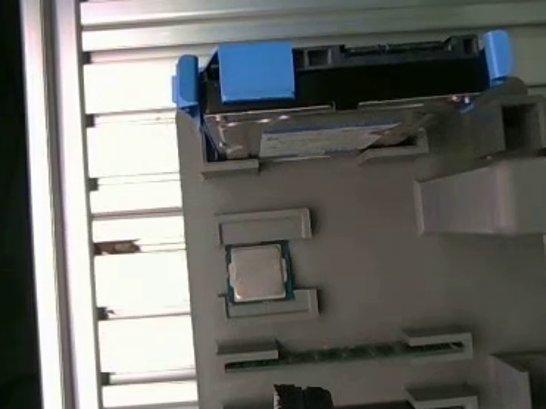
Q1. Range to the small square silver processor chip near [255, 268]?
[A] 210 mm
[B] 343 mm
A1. B

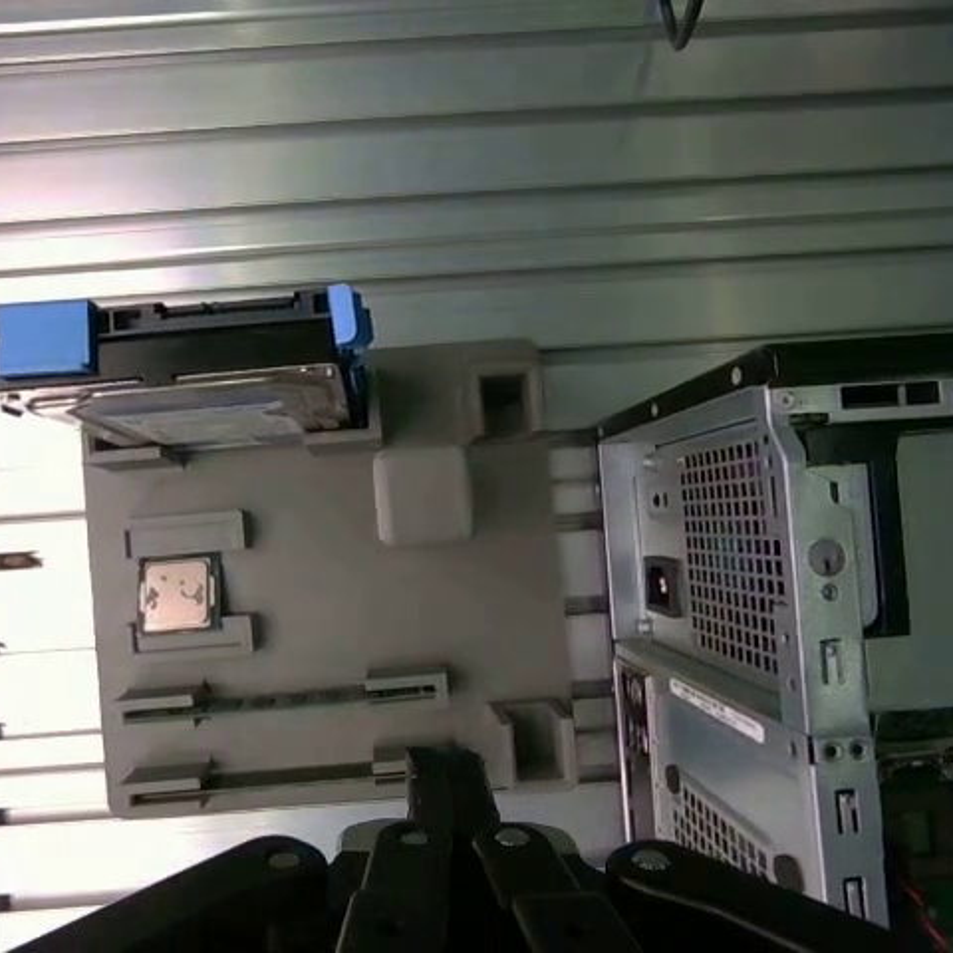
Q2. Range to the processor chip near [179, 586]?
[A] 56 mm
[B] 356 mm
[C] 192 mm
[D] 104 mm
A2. B

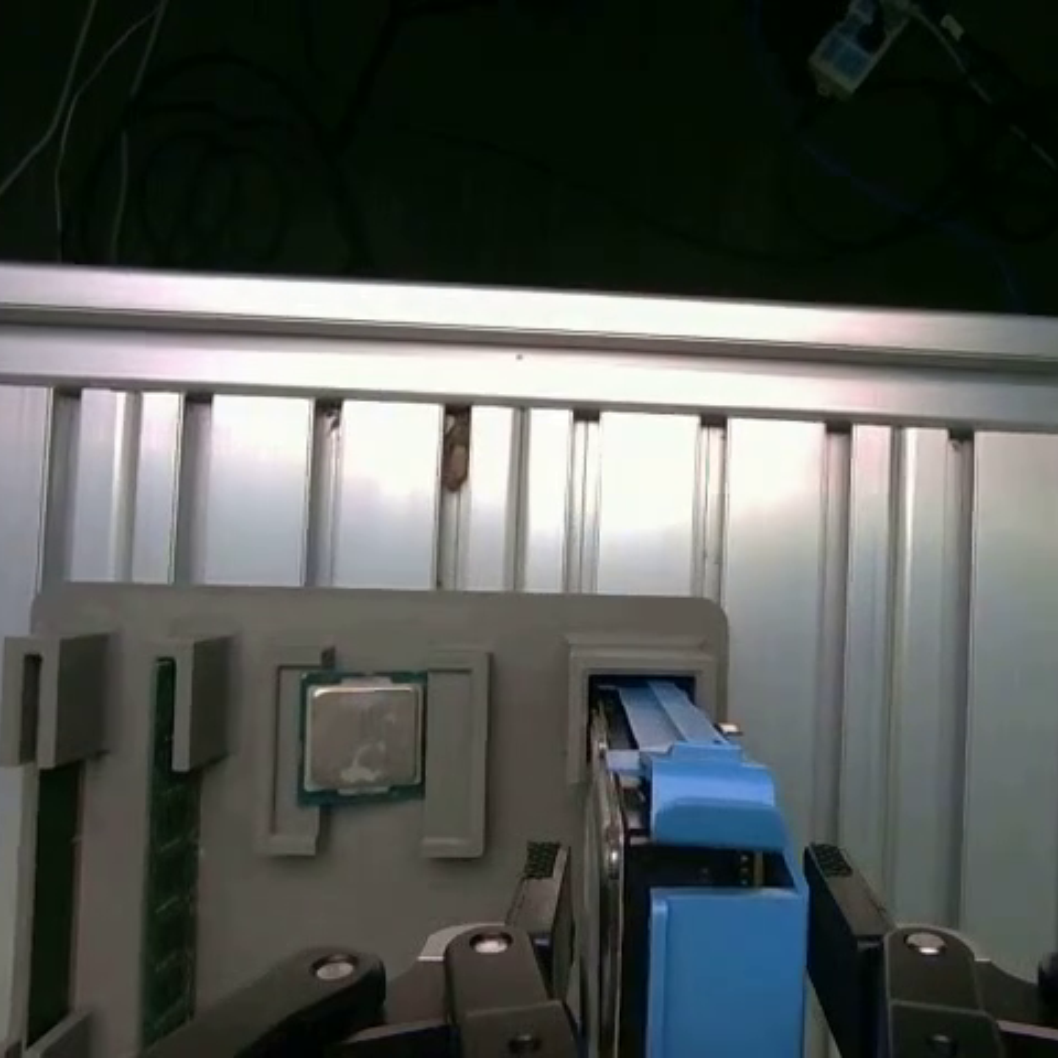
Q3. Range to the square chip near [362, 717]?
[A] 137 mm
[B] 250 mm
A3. B

